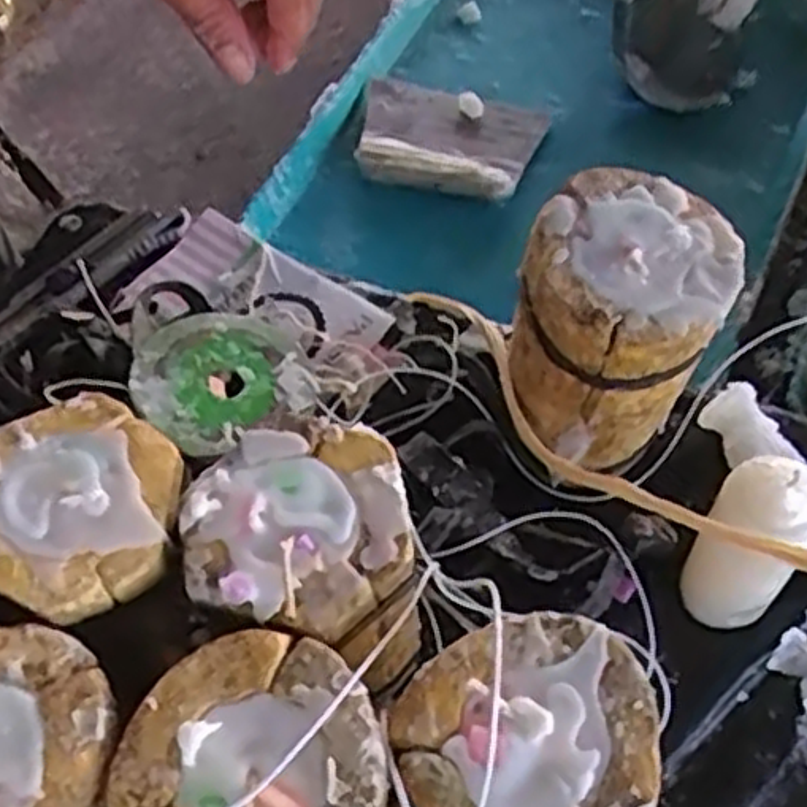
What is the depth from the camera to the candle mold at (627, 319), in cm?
47.4
